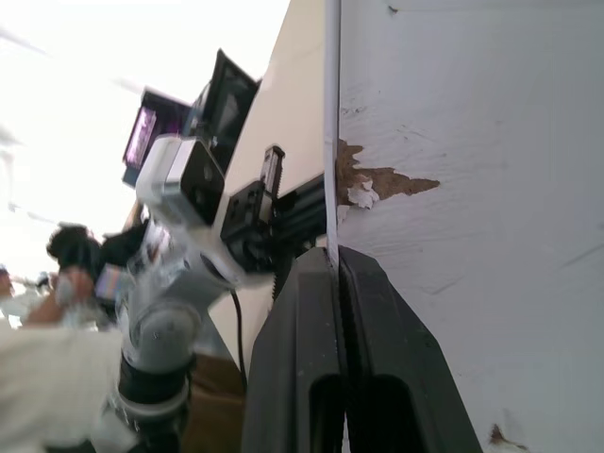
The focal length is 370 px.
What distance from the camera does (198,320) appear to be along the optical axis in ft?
0.920

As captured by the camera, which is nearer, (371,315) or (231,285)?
(371,315)

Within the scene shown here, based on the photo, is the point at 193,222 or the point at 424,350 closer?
the point at 424,350

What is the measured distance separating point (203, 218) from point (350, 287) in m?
0.148

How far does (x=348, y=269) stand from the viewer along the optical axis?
7.8 cm

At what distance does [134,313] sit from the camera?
263 mm

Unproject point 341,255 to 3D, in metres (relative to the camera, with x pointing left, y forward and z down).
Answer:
(-0.010, 0.083, 0.006)

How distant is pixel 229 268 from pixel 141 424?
0.165 meters

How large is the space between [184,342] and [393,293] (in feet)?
0.796

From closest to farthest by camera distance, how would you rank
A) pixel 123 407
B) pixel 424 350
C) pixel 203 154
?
pixel 424 350, pixel 203 154, pixel 123 407

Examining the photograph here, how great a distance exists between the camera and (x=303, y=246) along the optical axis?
205mm

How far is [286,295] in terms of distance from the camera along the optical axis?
73 mm

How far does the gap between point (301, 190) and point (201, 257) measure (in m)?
0.075

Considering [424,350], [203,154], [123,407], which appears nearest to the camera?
[424,350]

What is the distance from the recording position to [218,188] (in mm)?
216

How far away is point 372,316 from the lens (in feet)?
0.217

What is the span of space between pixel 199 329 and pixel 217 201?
0.120 metres

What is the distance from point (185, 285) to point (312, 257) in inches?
7.17

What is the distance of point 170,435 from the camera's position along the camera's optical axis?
305mm

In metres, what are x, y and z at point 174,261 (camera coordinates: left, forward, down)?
(0.081, 0.244, 0.023)

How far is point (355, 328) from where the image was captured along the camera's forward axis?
65 mm

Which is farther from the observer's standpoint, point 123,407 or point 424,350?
point 123,407

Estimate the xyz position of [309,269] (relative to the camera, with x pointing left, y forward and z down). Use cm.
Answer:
(-0.3, 7.9, 0.9)
